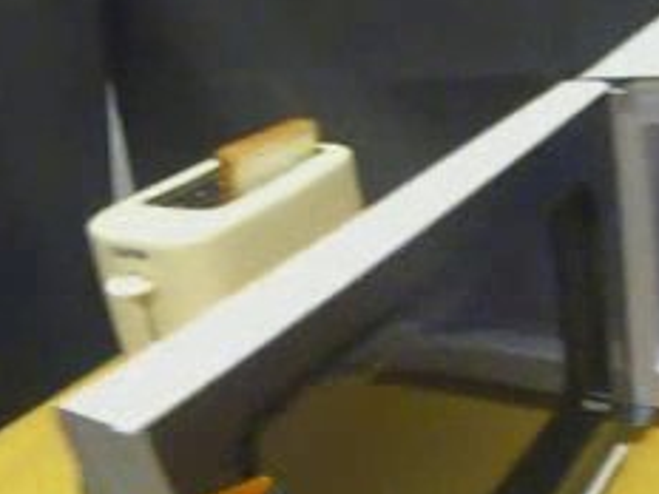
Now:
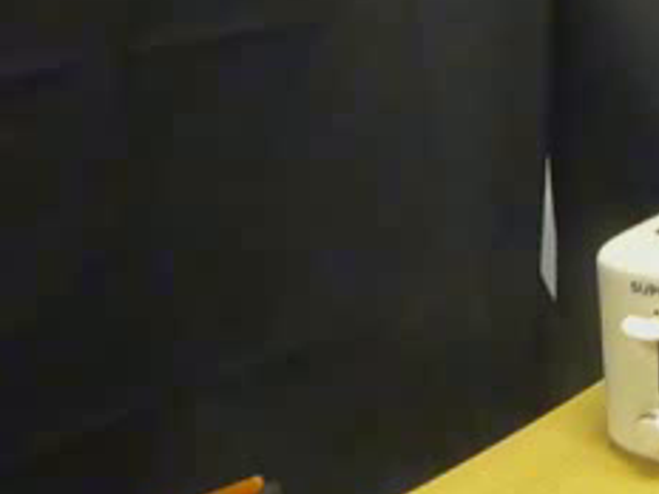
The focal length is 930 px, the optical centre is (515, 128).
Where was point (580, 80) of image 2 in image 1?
[133, 66]
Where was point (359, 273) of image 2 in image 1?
out of view
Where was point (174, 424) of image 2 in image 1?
out of view
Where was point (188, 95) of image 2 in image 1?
out of view
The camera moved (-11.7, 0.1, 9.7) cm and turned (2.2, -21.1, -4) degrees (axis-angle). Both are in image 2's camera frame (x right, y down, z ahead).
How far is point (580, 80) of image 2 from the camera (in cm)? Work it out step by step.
Same point in image 1: (133, 66)
Lens distortion: too large to triangulate
Depth: about 103.3 cm
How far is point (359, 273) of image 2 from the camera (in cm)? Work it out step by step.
Same point in image 1: out of view, so can't triangulate
Depth: about 85.8 cm
